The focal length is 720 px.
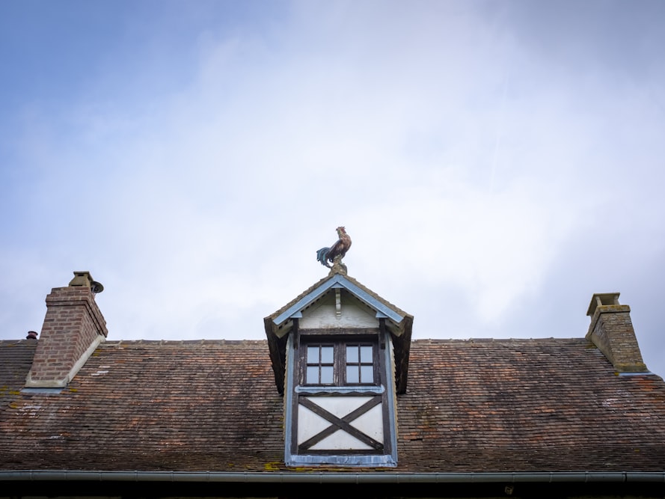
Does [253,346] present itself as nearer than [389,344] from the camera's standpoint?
No

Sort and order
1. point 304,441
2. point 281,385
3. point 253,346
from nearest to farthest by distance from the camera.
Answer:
point 304,441 < point 281,385 < point 253,346

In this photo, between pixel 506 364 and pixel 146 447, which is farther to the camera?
pixel 506 364

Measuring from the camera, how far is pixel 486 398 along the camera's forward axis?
42.0 feet

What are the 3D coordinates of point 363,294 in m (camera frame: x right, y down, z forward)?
(0.49, 0.72, 11.62)

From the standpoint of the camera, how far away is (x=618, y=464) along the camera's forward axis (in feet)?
33.9

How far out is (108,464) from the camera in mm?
10426

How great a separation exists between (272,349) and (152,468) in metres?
2.66

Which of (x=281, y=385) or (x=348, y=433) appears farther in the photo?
(x=281, y=385)

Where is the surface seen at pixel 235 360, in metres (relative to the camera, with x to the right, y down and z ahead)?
(-1.94, 2.21, 14.44)

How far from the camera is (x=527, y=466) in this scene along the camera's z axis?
1033 cm

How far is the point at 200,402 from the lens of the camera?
503 inches

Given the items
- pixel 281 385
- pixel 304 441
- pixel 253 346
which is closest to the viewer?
pixel 304 441

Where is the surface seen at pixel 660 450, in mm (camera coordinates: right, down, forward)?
(4975, 3058, 11062)

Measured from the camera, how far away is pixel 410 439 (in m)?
11.5

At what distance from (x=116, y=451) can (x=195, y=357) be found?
364 centimetres

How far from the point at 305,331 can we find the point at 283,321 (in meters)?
0.42

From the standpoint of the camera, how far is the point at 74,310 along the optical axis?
14.5 meters

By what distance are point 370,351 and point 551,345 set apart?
536 cm

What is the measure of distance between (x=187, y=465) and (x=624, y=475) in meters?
6.06

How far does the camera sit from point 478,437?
37.9 ft

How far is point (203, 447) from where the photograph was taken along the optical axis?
1129 cm

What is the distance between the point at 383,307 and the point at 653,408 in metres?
5.08
